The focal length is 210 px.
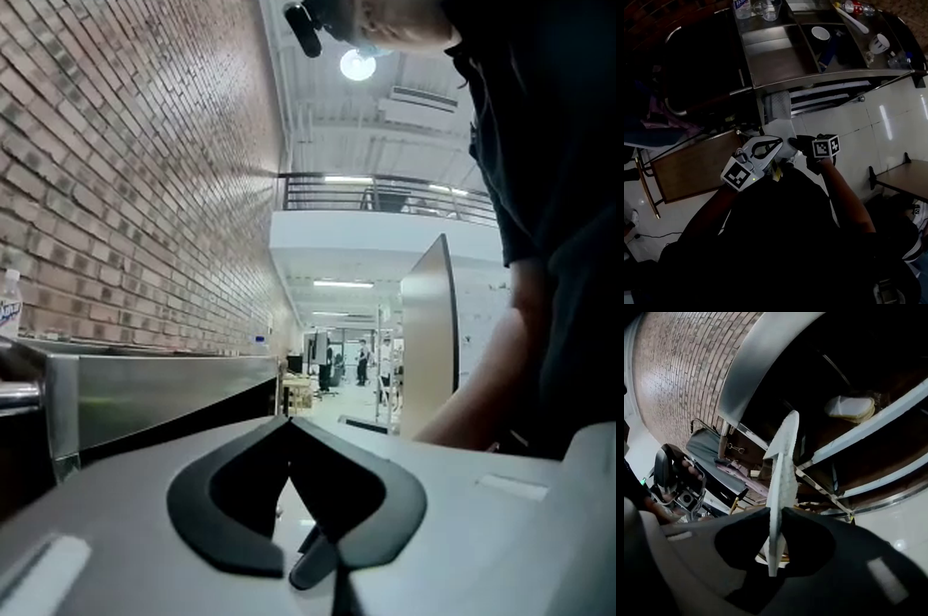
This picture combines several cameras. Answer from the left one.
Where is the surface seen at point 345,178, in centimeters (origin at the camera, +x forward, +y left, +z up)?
(338.5, -67.3, 223.1)

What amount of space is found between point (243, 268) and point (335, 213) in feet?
5.921

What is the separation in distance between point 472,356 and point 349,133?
4.821m

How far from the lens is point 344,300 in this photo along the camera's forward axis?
512.5cm

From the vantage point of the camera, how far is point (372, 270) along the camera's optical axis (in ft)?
12.158

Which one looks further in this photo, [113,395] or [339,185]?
[339,185]

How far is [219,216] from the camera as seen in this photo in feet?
4.376

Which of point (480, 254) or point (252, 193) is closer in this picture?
point (252, 193)

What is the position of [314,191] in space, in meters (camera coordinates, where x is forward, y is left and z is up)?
(3.354, -0.130, 1.959)

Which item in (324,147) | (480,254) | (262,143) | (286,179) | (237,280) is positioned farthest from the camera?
(324,147)

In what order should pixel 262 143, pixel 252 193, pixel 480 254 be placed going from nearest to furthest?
pixel 252 193
pixel 262 143
pixel 480 254

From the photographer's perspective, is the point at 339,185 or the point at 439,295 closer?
the point at 439,295

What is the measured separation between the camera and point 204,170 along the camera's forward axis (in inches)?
41.70

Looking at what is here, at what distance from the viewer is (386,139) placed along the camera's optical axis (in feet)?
13.101

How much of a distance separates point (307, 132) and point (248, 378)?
5198 millimetres

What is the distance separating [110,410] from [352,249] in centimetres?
302.1

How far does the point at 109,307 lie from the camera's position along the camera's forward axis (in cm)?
52.5

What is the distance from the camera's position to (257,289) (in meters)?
2.440

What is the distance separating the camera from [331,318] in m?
5.510

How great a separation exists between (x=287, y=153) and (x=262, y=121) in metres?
1.819

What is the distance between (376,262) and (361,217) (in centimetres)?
73.2

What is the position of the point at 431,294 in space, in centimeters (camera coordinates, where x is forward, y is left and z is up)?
(138.4, -85.4, 9.6)

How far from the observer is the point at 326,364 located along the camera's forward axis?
5317 millimetres
